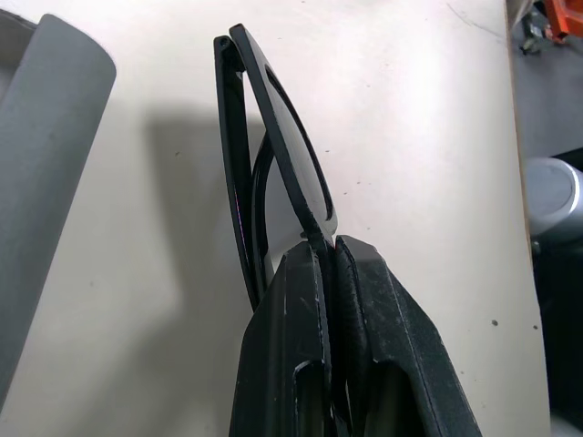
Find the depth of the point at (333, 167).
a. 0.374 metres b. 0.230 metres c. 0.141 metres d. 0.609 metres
c. 0.141 metres
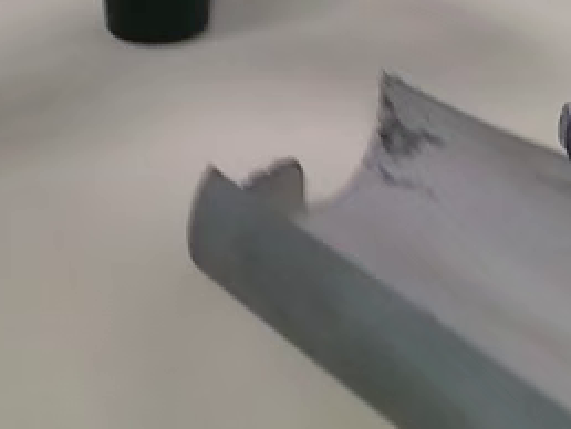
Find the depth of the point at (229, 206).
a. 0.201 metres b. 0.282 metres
b. 0.282 metres
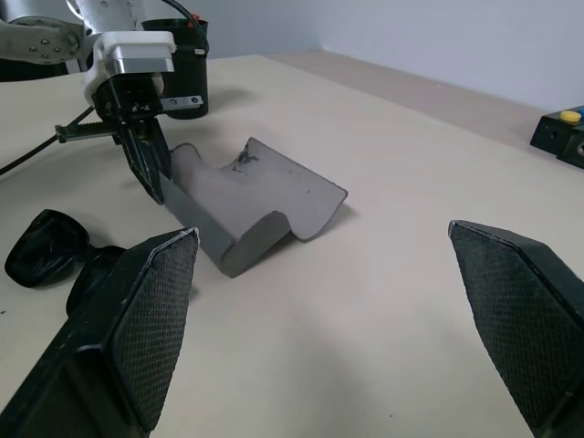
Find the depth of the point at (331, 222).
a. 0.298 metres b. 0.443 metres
a. 0.298 metres
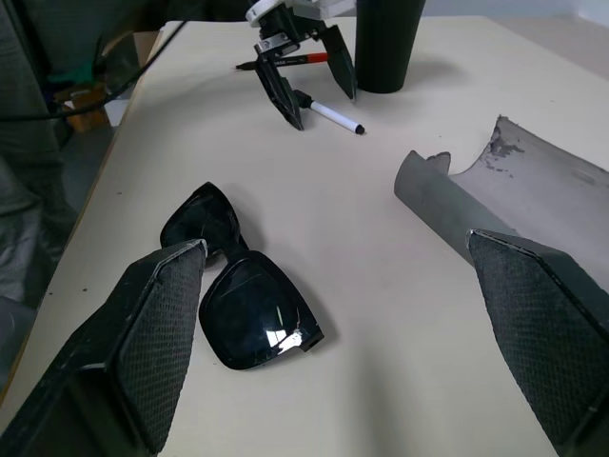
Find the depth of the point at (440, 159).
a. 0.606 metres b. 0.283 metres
b. 0.283 metres
